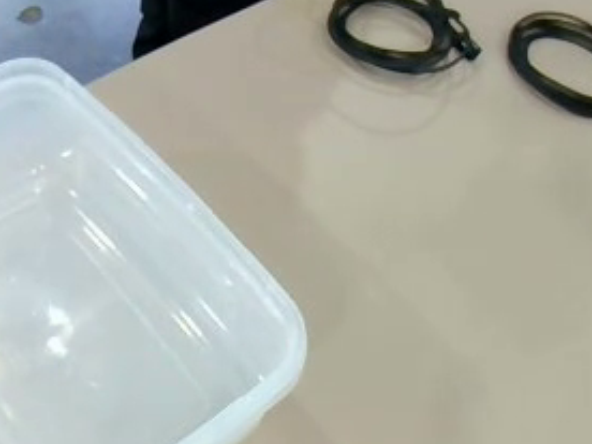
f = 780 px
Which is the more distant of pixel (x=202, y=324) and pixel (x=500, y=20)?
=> pixel (x=500, y=20)
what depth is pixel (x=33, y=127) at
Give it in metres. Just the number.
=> 0.577
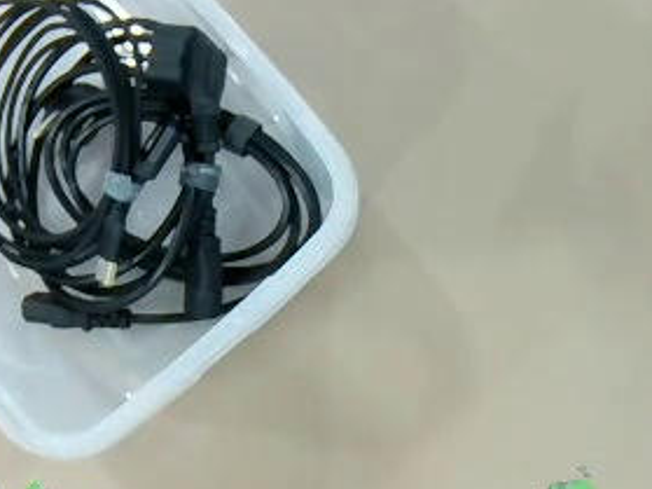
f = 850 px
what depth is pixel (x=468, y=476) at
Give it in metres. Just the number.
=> 0.458
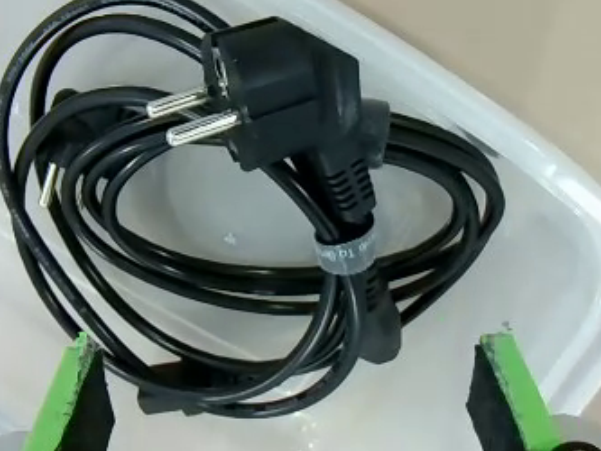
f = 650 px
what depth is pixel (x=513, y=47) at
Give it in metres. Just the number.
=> 0.254
